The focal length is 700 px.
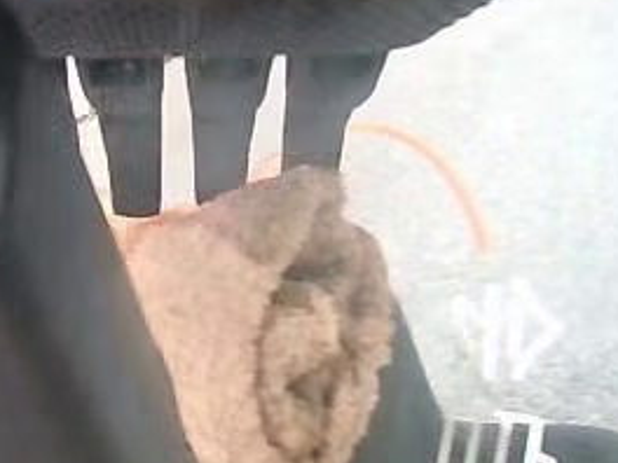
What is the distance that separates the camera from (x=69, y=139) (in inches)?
2.70

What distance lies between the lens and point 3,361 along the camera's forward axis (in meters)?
0.060

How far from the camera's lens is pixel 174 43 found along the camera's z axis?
0.069 meters

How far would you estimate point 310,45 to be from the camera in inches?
2.77

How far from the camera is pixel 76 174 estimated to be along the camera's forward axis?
2.73 inches

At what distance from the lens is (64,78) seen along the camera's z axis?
0.070 meters

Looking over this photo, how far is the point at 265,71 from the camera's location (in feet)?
0.368

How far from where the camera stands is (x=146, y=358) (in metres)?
0.080

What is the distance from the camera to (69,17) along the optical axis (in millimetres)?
64
